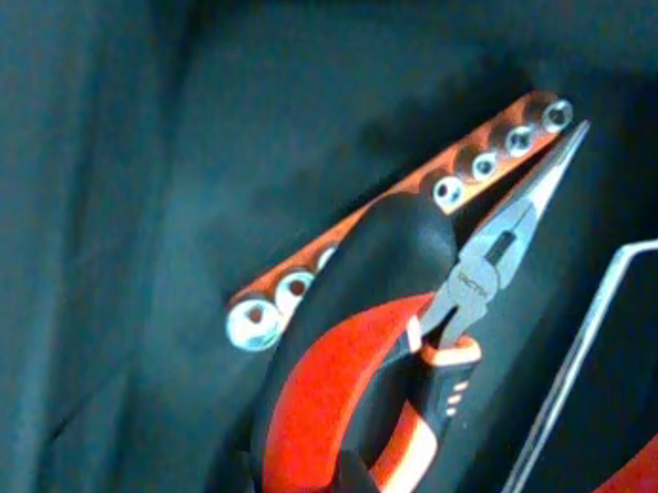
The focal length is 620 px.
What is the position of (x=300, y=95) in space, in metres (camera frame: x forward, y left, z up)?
(0.200, 0.009, 0.048)

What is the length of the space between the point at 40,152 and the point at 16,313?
0.034 metres

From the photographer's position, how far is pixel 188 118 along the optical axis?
0.648 feet

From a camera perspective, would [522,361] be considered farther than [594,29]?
Yes

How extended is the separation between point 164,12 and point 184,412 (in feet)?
0.422

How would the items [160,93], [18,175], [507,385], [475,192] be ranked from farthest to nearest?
[507,385], [475,192], [160,93], [18,175]

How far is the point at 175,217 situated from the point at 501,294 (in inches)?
4.46

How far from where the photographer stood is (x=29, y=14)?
0.396 feet

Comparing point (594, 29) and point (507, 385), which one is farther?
point (507, 385)

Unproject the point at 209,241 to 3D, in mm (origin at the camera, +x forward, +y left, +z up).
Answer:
(203, 40, 2)

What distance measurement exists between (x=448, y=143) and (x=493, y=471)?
117 millimetres

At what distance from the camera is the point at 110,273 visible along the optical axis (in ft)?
0.527

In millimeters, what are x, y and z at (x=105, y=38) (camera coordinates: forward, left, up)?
(121, 45, 41)

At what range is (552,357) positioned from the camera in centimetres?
21.7

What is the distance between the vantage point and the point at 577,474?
0.222 meters

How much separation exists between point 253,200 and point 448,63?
0.077m

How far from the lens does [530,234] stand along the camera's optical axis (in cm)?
20.3

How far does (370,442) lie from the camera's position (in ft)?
0.698

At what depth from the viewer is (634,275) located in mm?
213

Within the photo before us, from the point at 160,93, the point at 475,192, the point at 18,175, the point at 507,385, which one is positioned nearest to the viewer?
the point at 18,175

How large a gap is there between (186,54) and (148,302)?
0.081 meters

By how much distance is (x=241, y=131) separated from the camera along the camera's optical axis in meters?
0.200

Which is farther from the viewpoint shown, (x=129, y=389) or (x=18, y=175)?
(x=129, y=389)
